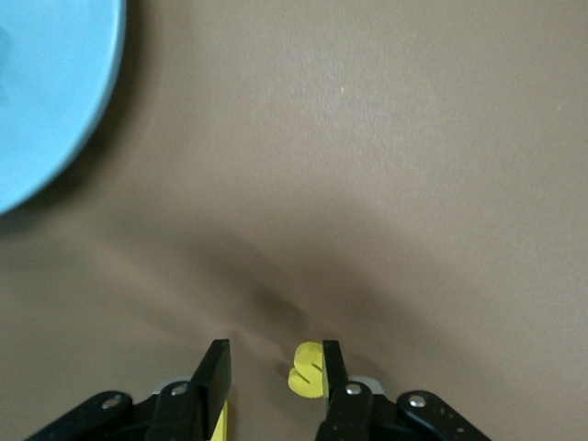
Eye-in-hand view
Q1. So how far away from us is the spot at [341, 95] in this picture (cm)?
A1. 15.8 centimetres.

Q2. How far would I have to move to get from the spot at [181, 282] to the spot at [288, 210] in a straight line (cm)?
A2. 6.4 centimetres.

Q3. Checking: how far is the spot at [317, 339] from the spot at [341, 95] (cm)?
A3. 11.4 centimetres.

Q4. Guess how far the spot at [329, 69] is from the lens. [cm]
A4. 15.7 centimetres.

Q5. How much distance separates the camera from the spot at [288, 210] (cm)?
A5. 16.6 centimetres.

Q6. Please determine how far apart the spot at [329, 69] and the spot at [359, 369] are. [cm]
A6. 14.1 centimetres.

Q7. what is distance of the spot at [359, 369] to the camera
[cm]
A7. 17.2 centimetres.

